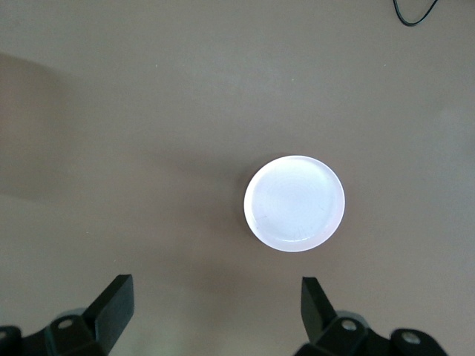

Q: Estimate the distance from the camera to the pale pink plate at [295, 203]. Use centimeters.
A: 54 cm.
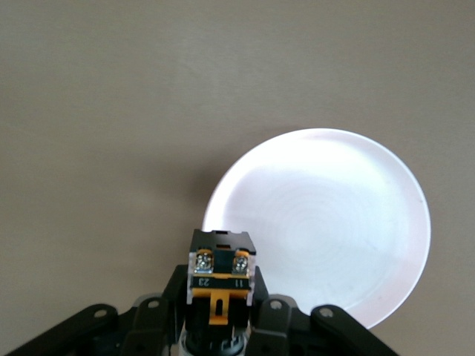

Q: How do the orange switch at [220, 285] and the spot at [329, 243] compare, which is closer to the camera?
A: I'd say the orange switch at [220, 285].
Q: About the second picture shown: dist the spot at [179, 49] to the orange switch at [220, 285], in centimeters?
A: It's about 19 cm.
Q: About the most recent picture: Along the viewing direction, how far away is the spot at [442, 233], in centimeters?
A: That's 25 cm.
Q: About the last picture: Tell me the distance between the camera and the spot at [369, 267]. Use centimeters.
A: The camera is 25 cm from the spot at [369, 267].
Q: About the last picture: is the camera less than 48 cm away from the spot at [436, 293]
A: Yes.
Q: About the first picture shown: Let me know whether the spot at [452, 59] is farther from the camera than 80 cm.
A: No.
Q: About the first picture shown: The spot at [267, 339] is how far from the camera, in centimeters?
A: 61 cm.
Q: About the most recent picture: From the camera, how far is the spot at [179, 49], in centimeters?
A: Close to 23 cm.
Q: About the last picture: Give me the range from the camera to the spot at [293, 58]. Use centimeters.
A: 23 cm or so.
